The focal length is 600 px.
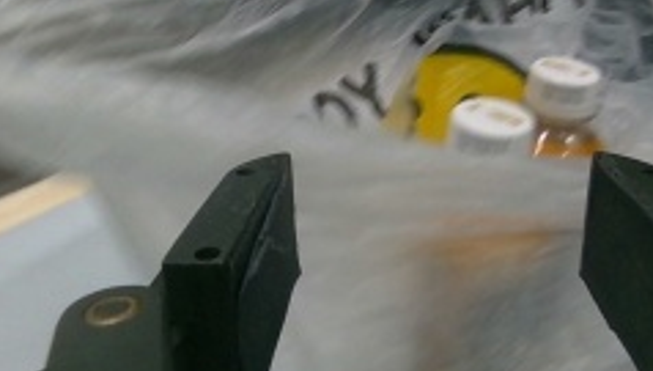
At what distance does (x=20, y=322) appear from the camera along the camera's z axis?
0.358 m

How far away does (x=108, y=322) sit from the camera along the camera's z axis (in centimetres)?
6.9

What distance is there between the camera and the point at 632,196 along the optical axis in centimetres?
8.4

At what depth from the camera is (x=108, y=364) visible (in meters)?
0.063

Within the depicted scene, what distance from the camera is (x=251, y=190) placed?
9.0 cm

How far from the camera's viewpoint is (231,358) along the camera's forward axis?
75 mm

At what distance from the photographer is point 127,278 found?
38.7 cm
